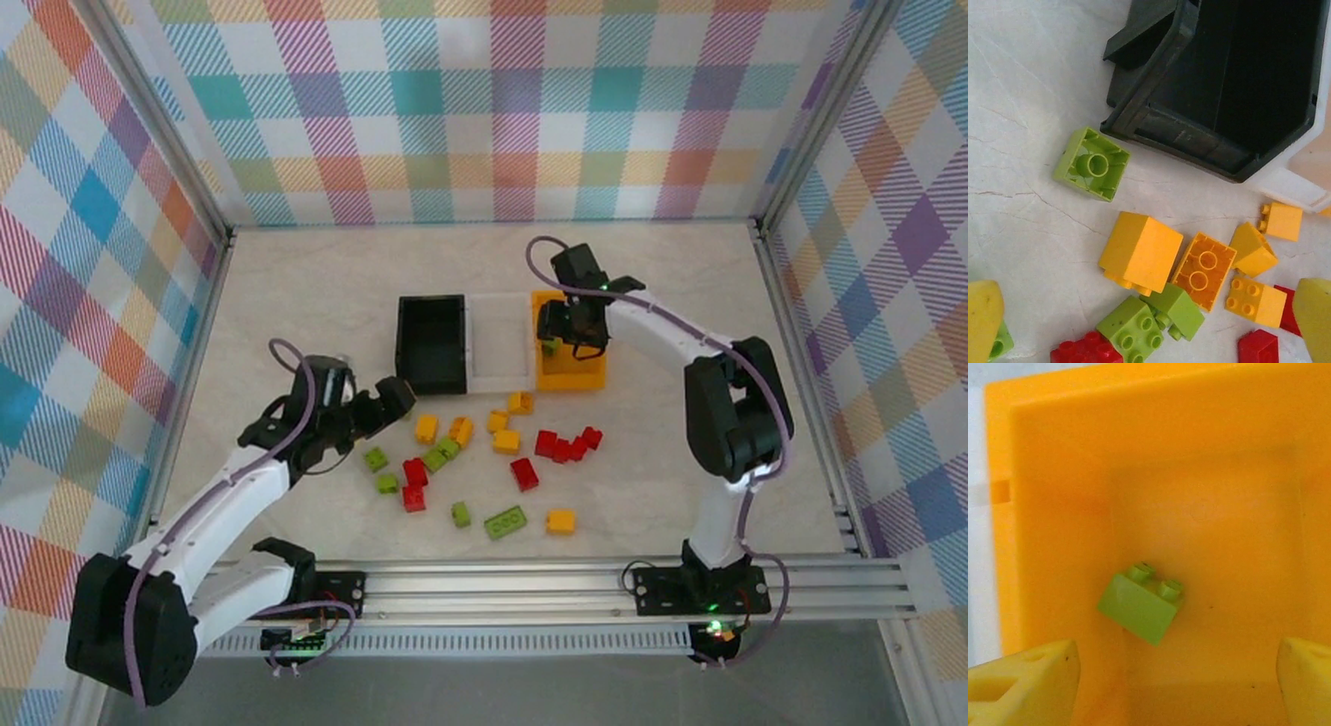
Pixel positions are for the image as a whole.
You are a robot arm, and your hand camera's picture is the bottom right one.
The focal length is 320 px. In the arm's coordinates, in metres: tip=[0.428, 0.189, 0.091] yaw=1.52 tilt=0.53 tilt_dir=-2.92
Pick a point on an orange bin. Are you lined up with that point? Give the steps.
Orange bin: at (1039, 447)
Spot straight below the gripper: (1197, 611)
Error right in the picture ≈ -0.046 m
Error up in the picture ≈ 0.066 m
Picture right, in the arm's axes = (cos(yaw), sin(yaw)) = (cos(1.52), sin(1.52)) = (0.051, 0.999)
Picture up, in the arm's axes = (-sin(yaw), cos(yaw)) = (-0.999, 0.051)
Move = error right × picture right + error up × picture up = -0.046 × (0.051, 0.999) + 0.066 × (-0.999, 0.051) = (-0.068, -0.043) m
New position = tip + move = (0.428, 0.189) + (-0.068, -0.043) = (0.360, 0.146) m
Distance to move = √((-0.068)² + (-0.043)²) = 0.080 m
Lined up (within 0.02 m)? 0.080 ≥ 0.02, so no
